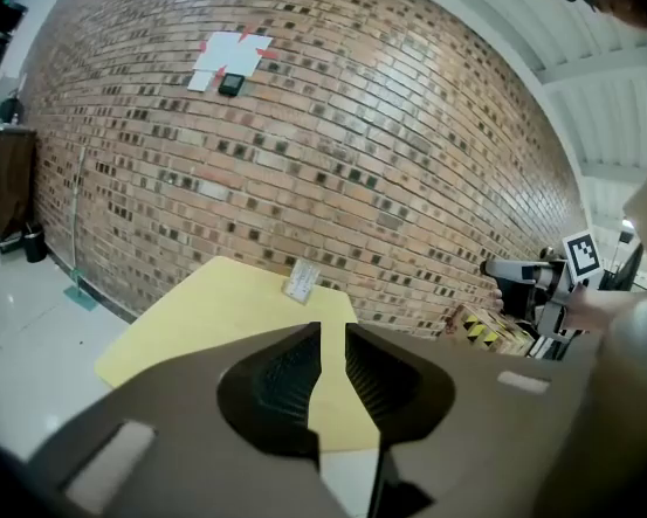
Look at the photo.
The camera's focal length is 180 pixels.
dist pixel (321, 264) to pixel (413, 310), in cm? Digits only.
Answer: 60.9
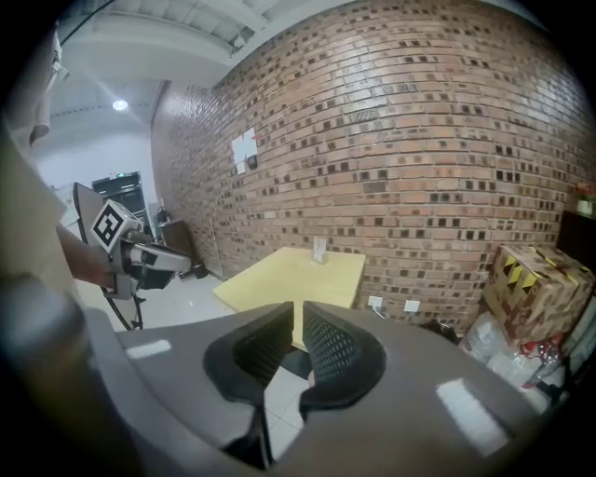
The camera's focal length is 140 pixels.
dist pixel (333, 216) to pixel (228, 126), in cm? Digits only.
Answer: 122.4
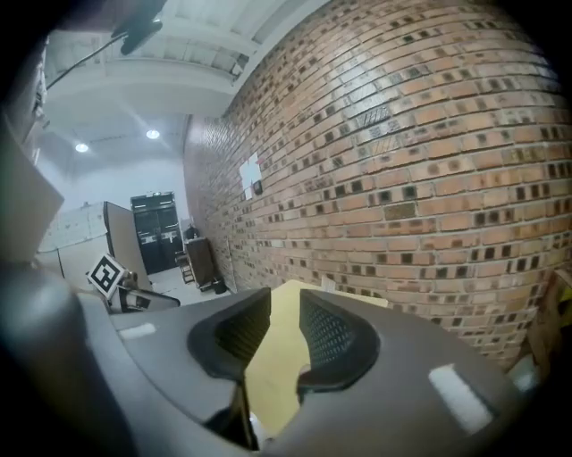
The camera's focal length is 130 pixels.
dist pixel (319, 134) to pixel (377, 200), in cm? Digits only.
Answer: 39.7
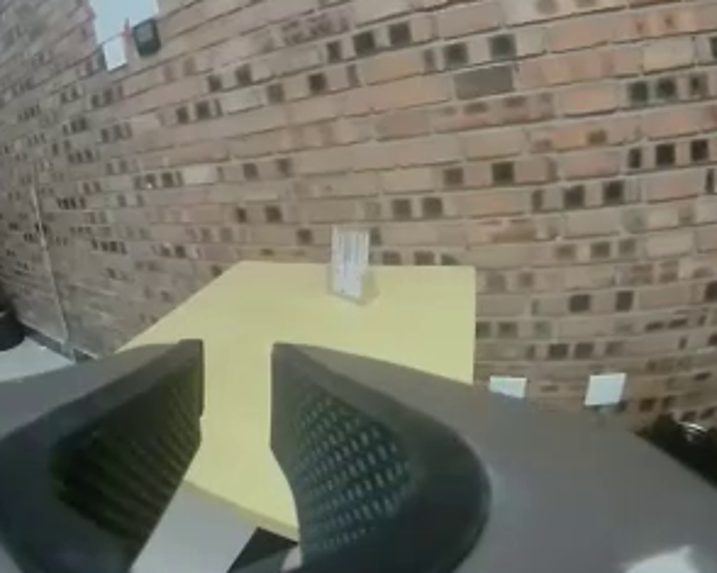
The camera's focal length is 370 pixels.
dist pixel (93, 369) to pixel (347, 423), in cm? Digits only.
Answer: 6.3
